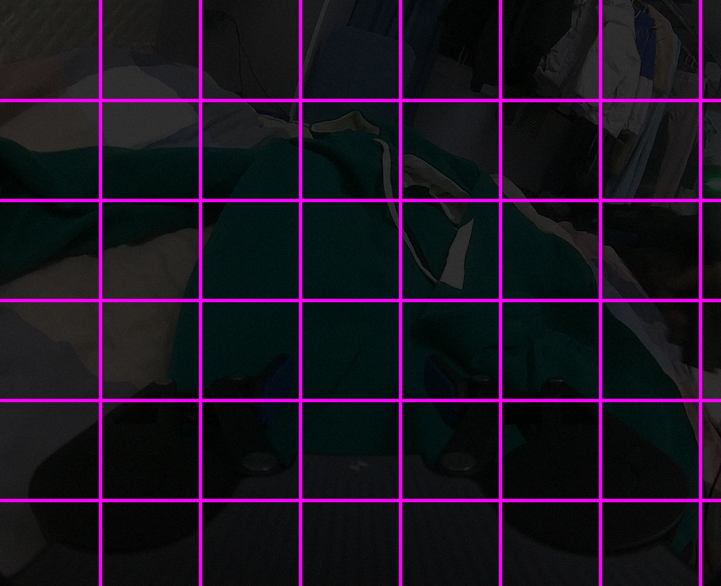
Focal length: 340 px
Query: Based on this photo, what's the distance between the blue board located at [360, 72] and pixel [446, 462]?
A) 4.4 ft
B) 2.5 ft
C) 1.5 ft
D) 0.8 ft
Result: A
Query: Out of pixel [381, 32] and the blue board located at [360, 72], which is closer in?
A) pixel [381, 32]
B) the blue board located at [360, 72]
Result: B
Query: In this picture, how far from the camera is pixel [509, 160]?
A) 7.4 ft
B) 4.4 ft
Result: A
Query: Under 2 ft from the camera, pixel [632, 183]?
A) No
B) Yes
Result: A
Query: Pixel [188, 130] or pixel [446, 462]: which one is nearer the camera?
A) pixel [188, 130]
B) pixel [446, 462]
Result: B
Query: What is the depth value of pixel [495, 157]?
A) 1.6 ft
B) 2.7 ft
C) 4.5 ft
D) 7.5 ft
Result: D
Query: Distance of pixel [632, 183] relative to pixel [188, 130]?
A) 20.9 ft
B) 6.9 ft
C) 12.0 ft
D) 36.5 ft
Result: B
